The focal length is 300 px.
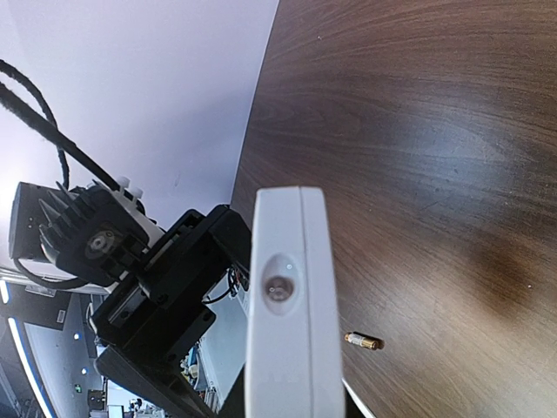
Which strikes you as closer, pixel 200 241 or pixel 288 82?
pixel 200 241

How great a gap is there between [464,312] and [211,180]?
0.690 m

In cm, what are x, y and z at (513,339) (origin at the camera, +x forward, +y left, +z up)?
(14.5, -15.8, -9.0)

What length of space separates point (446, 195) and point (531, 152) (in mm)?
80

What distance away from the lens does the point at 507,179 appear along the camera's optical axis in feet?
0.548

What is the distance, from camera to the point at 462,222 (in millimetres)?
200

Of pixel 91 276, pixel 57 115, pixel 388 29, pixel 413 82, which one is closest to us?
pixel 91 276

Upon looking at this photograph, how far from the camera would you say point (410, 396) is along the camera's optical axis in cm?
21.1

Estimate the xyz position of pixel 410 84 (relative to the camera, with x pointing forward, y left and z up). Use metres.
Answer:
(0.257, -0.127, 0.122)

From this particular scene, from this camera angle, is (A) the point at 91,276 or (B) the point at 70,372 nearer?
(A) the point at 91,276

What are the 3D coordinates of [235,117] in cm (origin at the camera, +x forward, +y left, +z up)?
(74.2, 12.3, 23.3)

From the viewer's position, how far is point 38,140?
0.563 meters

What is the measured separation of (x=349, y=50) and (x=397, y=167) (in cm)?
19.3

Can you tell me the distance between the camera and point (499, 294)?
163 mm

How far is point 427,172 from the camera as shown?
235mm

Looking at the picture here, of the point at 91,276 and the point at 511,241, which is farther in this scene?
the point at 511,241

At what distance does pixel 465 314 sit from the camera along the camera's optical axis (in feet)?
0.607

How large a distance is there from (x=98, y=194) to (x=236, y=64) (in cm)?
70.7

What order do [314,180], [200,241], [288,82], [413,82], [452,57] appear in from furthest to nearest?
[288,82] → [314,180] → [413,82] → [452,57] → [200,241]

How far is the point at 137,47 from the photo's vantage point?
59.3 cm

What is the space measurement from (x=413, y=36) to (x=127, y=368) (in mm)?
363

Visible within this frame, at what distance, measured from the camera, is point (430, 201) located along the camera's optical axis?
23.1 cm

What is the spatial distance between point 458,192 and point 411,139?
7.3 centimetres
